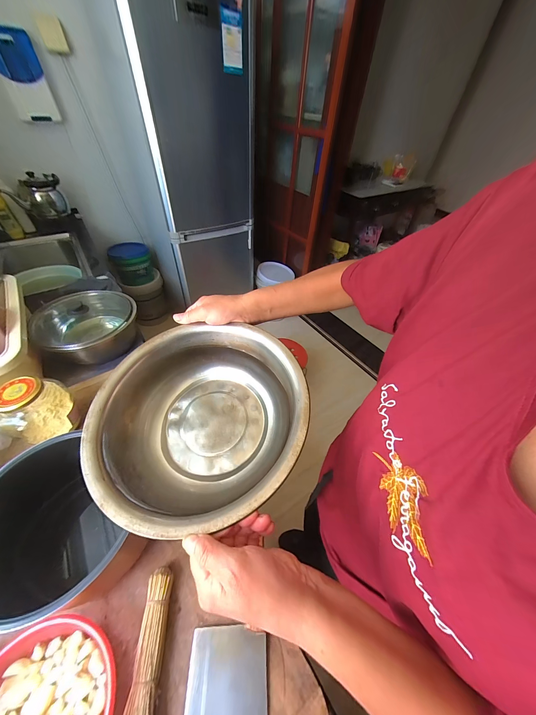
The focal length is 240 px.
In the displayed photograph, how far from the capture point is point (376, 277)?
32.1 cm

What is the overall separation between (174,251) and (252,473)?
58.21 inches

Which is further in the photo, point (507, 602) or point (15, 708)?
point (15, 708)

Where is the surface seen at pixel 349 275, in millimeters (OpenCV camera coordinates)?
(122, -122, 363)

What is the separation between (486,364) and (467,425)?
0.153 feet

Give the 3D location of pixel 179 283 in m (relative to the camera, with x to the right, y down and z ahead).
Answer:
(-0.591, -0.493, 1.630)

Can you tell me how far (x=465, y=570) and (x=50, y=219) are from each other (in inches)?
82.27

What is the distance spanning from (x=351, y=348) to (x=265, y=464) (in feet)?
5.629

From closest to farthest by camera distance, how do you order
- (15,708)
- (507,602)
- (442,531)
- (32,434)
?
(507,602) → (442,531) → (15,708) → (32,434)

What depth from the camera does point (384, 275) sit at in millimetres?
308

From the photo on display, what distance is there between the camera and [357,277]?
0.344 meters

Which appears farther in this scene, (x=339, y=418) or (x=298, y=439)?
(x=339, y=418)

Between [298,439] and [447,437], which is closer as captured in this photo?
[447,437]

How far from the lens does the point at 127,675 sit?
1.115 ft

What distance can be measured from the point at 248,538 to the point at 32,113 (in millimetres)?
2093

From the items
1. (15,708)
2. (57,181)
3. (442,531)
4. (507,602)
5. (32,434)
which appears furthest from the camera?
(57,181)

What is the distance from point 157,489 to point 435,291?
377mm

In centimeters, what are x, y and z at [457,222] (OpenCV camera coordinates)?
(16.7, -11.9, 21.4)

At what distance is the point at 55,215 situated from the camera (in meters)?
1.413

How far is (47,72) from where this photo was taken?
118.1 centimetres

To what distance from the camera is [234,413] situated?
1.275ft

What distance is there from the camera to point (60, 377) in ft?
2.263

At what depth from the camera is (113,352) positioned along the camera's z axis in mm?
732
